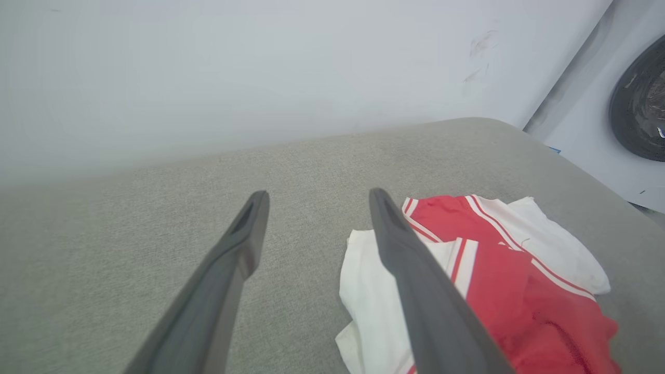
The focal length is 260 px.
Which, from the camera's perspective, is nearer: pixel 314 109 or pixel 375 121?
pixel 314 109

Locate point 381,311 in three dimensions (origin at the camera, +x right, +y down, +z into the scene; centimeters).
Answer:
(4.2, 11.0, 20.9)

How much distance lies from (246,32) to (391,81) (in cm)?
34.2

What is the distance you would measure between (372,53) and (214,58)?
31.3cm

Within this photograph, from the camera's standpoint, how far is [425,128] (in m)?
0.512

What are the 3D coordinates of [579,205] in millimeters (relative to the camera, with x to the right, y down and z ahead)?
(379, 42, 373)

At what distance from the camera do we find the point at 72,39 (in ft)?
1.086

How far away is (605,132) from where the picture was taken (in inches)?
33.07

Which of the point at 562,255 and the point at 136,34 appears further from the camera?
the point at 136,34

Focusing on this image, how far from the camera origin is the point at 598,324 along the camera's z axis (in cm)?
19.7

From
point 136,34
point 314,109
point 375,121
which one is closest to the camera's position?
point 136,34

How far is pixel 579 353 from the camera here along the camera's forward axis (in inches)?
7.10

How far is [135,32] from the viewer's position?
1.172ft

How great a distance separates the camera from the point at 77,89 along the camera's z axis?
1.208ft

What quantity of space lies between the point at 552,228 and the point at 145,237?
47.5cm

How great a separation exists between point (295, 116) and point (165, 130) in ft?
0.822

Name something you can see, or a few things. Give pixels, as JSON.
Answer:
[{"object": "garment", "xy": [499, 280]}]

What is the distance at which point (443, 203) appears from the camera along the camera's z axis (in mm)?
314
